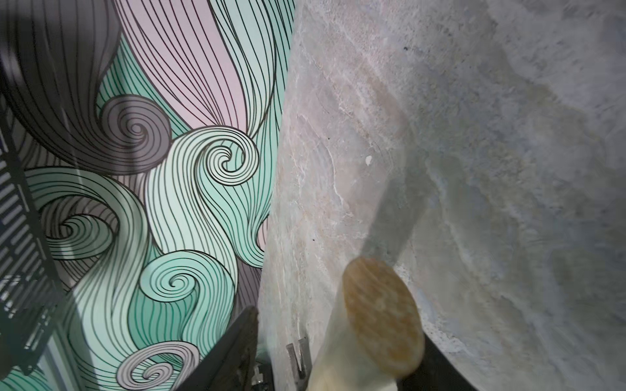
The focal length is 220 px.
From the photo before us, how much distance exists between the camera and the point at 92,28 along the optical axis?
0.968ft

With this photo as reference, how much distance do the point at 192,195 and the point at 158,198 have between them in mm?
56

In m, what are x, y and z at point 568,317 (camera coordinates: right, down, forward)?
(0.105, 0.049, 0.092)

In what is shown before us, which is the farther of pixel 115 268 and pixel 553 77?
pixel 115 268

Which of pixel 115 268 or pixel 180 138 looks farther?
pixel 115 268

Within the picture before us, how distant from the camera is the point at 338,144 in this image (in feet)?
0.774

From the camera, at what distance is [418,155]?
15.4cm

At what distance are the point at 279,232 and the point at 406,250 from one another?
0.880ft

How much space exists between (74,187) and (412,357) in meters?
0.527

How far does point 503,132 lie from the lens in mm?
112

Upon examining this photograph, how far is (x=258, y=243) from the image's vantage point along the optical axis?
1.836 ft

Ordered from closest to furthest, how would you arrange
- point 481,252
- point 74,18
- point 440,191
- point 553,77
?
point 553,77 < point 481,252 < point 440,191 < point 74,18

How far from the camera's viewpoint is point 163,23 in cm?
32.1

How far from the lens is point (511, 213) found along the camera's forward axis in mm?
109

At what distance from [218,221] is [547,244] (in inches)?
20.29

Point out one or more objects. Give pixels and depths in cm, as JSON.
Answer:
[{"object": "wall", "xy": [152, 169], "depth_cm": 39.9}]

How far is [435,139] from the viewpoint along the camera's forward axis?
0.143m

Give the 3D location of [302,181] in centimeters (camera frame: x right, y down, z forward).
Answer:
(-2.2, -1.6, 30.9)
